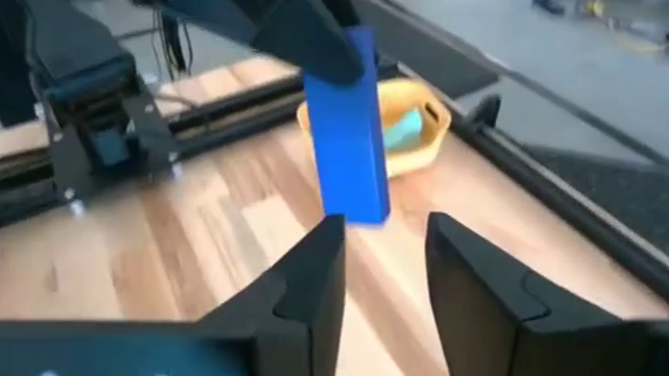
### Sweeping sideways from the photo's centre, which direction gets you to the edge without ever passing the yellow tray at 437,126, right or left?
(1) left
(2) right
(1) left

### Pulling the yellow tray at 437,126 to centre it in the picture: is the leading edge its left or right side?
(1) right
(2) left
(2) left

